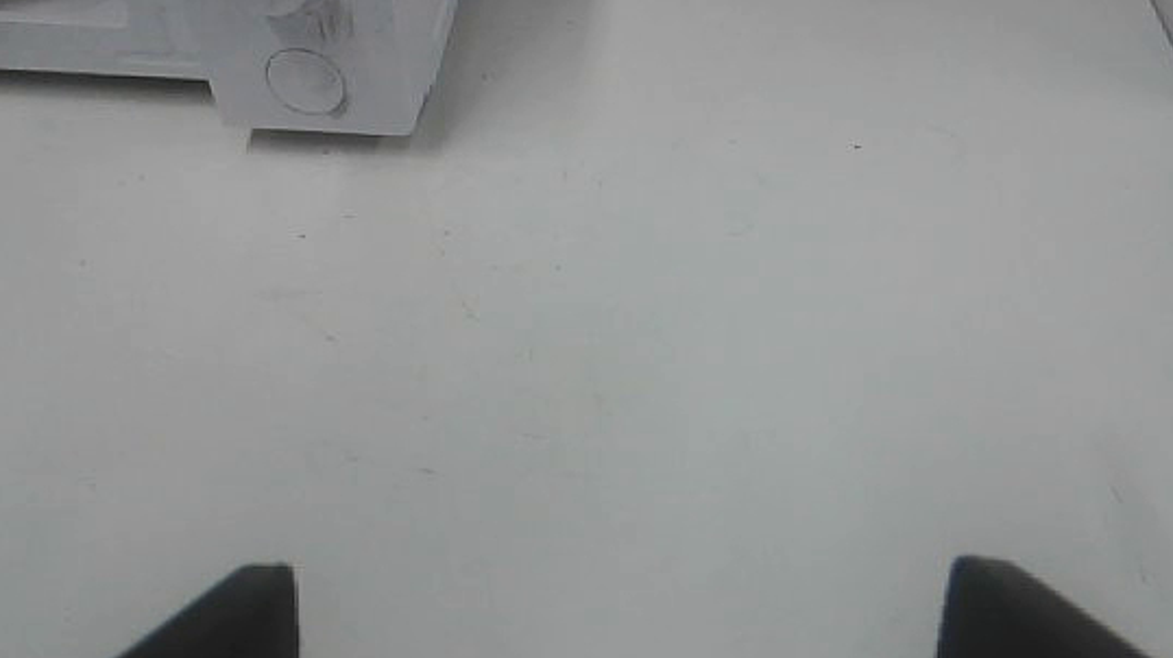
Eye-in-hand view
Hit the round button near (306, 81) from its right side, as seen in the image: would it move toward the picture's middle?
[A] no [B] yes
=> [A]
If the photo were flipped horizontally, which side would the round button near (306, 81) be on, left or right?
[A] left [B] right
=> [B]
